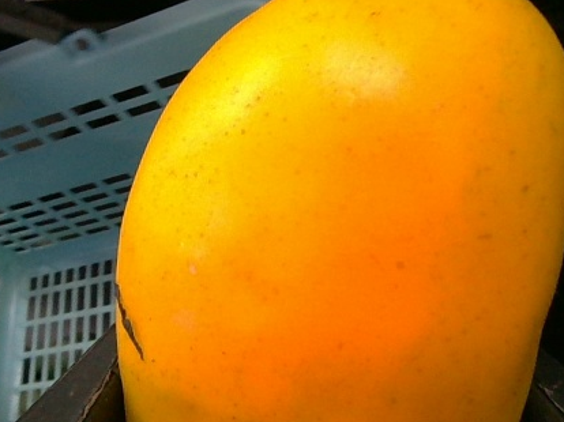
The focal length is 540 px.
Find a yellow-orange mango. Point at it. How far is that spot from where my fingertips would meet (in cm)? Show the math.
Where the fingertips would meet: pixel (308, 331), depth ≈ 10.0 cm
Yellow-orange mango: pixel (342, 233), depth ≈ 6.1 cm
Forward = object depth - fingertip depth = 6.1 - 10.0 = -3.9 cm
Right of the fingertips ≈ 0.1 cm
Down from the fingertips ≈ -2.0 cm
Distance = sqrt(forward^2 + right^2 + down^2) = sqrt((-3.9)^2 + 0.1^2 + (-2.0)^2) = 4.4 cm
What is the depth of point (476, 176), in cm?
6.2
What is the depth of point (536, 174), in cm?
6.4
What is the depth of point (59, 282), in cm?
46.8
